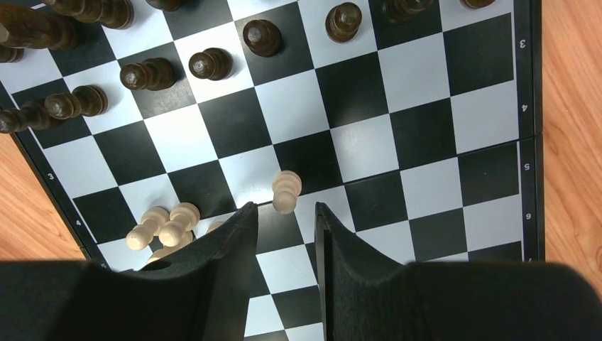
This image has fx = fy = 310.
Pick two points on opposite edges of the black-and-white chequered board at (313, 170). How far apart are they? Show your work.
Physical span ≈ 28.4 cm
Edges: (37, 170), (539, 170)
Apparent span = 539 - 37 = 502 px
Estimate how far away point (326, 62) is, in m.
0.150
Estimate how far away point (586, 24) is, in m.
0.156
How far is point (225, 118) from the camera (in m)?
0.161
